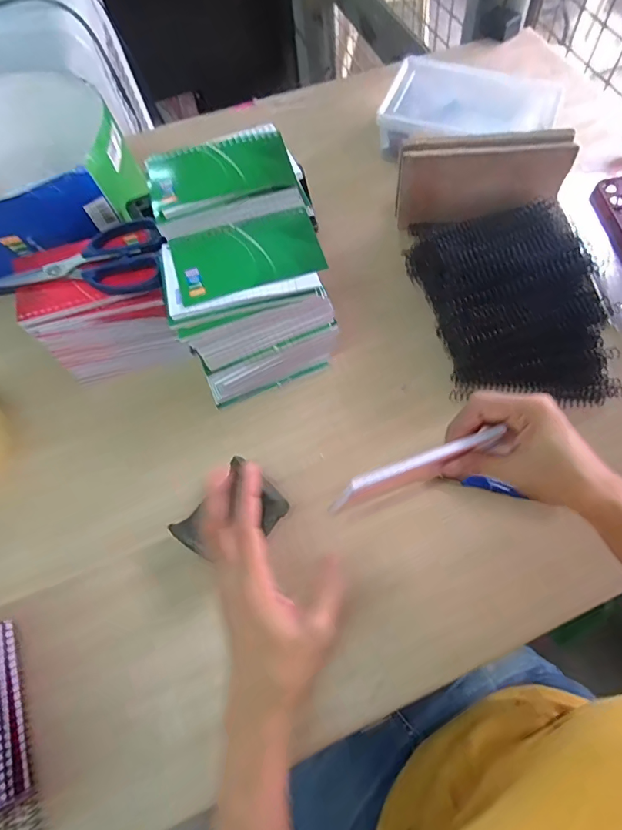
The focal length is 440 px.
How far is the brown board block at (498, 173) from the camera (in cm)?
51.5
